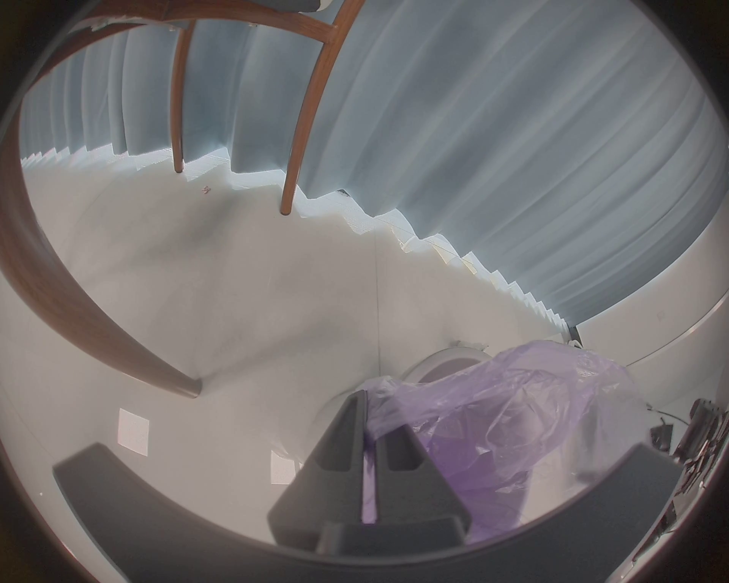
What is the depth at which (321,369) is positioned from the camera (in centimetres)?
32.5

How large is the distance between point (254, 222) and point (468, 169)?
54.3 cm

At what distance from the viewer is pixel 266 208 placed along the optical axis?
0.43m

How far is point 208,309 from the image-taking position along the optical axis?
277 mm

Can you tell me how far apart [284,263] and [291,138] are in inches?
13.05

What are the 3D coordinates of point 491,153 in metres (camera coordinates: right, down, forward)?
(0.309, -0.336, 0.363)

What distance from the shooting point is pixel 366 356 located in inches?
14.83

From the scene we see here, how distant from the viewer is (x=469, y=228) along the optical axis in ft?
2.06

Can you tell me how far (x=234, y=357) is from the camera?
0.27 m

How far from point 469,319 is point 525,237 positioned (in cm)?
41.1

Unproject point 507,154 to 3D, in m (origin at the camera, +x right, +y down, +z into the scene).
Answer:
(0.340, -0.327, 0.341)

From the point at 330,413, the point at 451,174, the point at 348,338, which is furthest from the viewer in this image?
the point at 451,174

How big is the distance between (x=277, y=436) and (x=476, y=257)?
0.90 m

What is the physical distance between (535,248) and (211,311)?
108.9 centimetres

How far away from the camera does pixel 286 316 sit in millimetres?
342

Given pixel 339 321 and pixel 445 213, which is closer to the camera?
pixel 339 321

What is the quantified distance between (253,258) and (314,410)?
0.30 meters

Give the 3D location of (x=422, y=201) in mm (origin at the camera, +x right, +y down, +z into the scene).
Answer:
(179, -276, 552)

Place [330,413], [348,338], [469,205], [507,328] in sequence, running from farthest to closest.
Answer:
[507,328]
[469,205]
[348,338]
[330,413]

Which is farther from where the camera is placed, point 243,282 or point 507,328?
point 507,328

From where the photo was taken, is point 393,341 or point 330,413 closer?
point 330,413

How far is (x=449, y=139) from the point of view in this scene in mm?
398

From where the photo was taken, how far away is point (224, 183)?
40.1 centimetres
